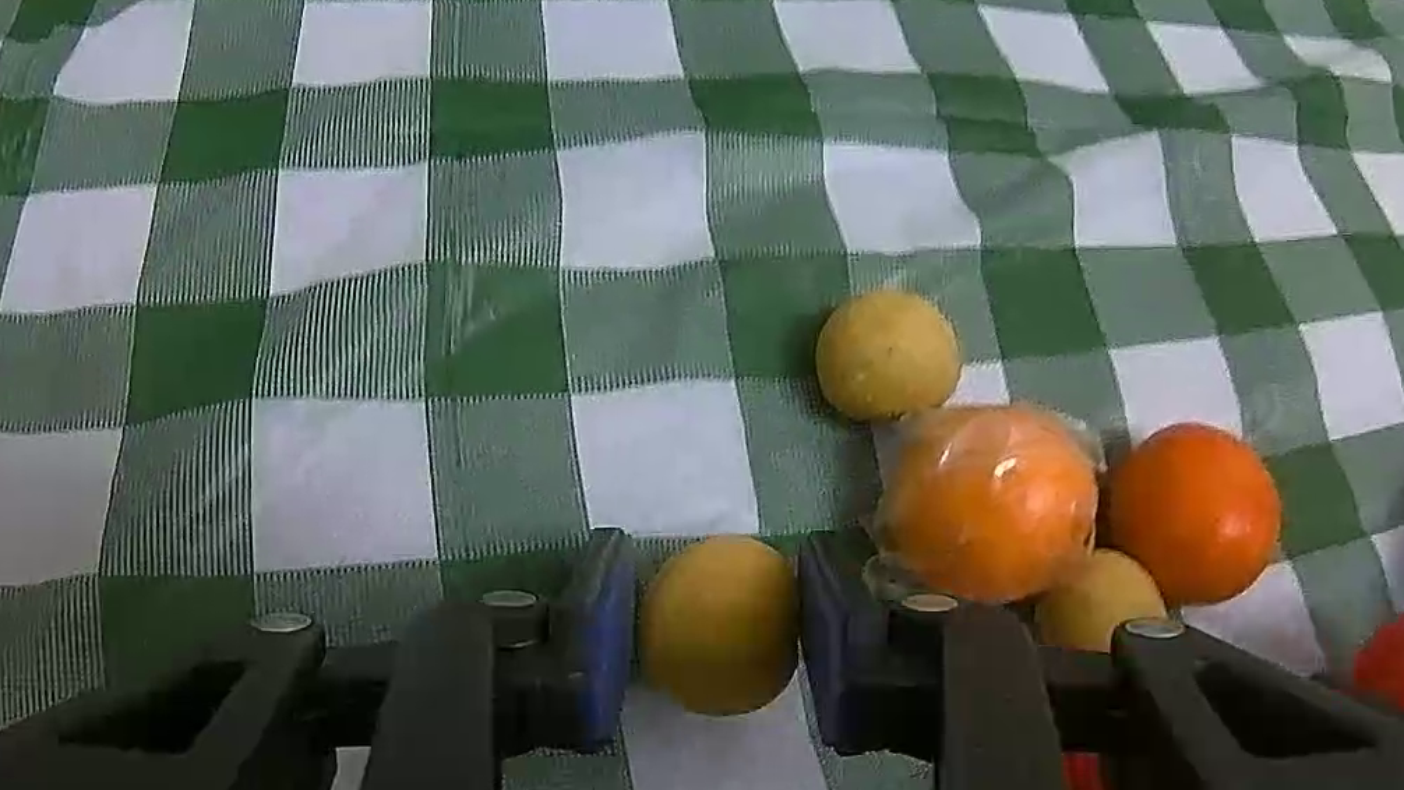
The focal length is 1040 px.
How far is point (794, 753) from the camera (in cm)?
16.8
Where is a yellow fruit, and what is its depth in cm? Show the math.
Pixel: (720, 625)
Opposite edges: (718, 536), (718, 718)
Size in the image = 718 - 536 = 182 px
Real size ≈ 2.7 cm
Distance from the camera = focal length × real size / size in the image = 1040 × 2.7 / 182 = 15.4 cm
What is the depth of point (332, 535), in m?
0.169
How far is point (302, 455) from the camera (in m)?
0.174
